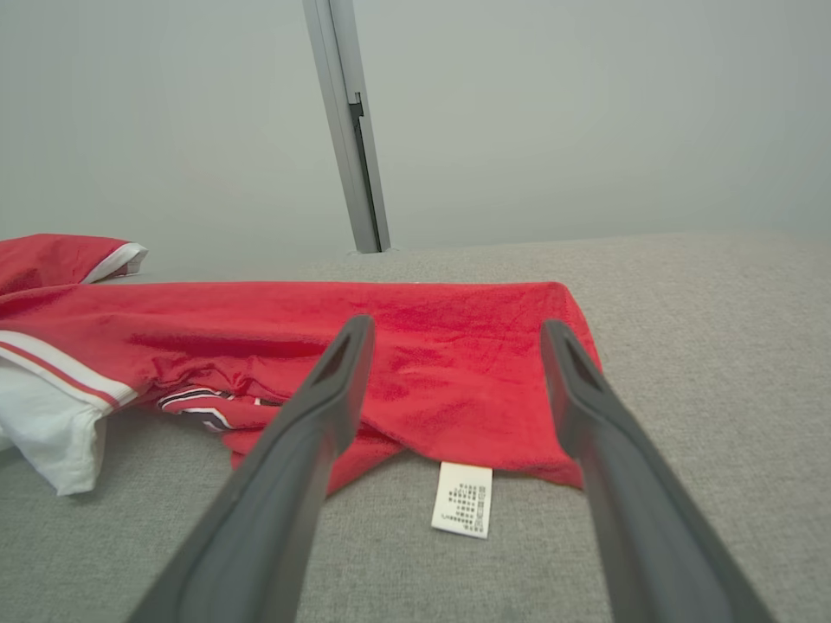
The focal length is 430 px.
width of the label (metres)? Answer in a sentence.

Side to side, the width of the label is about 0.025 m.

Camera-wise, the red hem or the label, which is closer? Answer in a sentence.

From the camera's viewpoint, the closer of the red hem and the label is the label.

